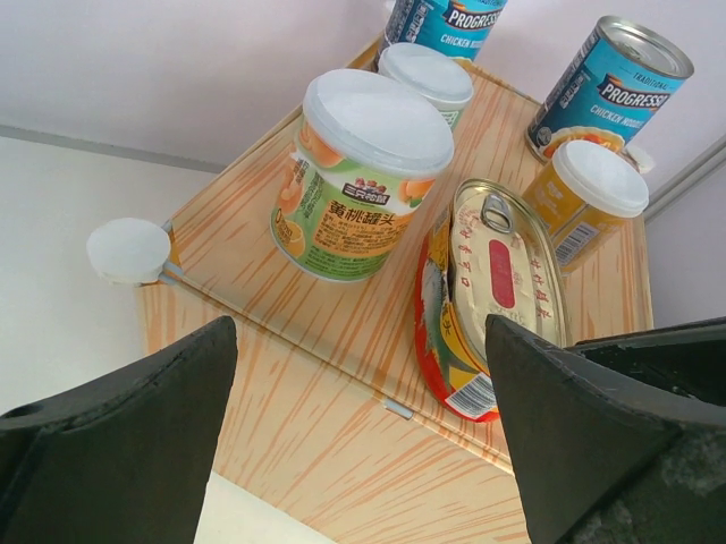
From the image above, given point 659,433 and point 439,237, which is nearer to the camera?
point 659,433

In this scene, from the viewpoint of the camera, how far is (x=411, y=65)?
0.293 m

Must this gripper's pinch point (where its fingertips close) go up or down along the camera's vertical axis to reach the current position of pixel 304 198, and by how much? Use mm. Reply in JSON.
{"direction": "up", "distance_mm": 55}

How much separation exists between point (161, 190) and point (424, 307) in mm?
527

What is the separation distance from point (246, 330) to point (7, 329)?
0.397 metres

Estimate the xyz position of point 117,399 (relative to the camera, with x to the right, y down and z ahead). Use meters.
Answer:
(-0.046, 0.024, 0.081)

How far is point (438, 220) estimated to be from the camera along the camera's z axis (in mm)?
264

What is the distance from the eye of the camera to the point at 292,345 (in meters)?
0.214

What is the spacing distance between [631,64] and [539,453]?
0.347 metres

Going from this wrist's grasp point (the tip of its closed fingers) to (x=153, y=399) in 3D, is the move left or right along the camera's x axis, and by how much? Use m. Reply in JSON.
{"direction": "left", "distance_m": 0.042}

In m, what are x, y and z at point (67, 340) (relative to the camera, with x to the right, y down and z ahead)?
(-0.321, 0.073, 0.470)

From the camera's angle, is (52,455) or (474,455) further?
(474,455)

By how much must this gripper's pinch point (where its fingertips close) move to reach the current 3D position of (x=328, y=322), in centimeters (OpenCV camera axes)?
(-1.7, 0.7, 7.7)

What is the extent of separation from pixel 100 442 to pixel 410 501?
0.263m

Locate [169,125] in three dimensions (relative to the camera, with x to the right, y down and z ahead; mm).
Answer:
(-285, -214, 636)

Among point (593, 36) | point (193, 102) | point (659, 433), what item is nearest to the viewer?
point (659, 433)

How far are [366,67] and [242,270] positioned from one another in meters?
0.274

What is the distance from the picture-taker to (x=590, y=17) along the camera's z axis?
1.860 ft

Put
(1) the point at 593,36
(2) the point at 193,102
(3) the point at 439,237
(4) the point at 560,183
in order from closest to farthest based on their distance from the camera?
(3) the point at 439,237
(4) the point at 560,183
(1) the point at 593,36
(2) the point at 193,102

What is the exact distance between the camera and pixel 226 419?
1.054 feet

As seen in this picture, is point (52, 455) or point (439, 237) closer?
point (52, 455)

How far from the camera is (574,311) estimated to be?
30.1 cm

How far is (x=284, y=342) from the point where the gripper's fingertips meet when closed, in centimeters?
7.6

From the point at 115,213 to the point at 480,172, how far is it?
0.474 metres

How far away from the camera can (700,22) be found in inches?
23.13

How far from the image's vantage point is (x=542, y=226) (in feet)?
0.914

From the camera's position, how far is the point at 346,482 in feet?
1.032
